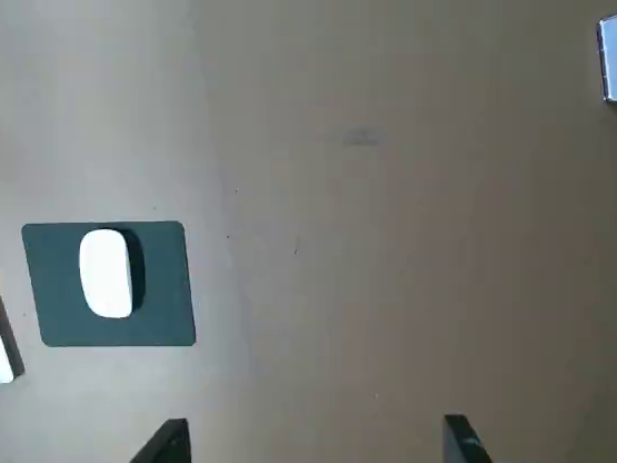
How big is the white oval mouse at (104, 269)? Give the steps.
Real size: about 11.1 cm
Edge pixels: (102, 229), (108, 317)
Size in pixels = sqrt((108 - 102)^2 + (317 - 229)^2) = 88 px
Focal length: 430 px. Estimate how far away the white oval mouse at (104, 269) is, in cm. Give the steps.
Depth = focal length * real size / size in pixels = 430 * 11.1 / 88 = 54.2 cm
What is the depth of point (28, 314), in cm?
56.4
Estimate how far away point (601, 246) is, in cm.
51.5
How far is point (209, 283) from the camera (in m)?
0.55
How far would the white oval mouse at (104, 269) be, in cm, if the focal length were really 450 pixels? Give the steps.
Depth = focal length * real size / size in pixels = 450 * 11.1 / 88 = 56.8 cm
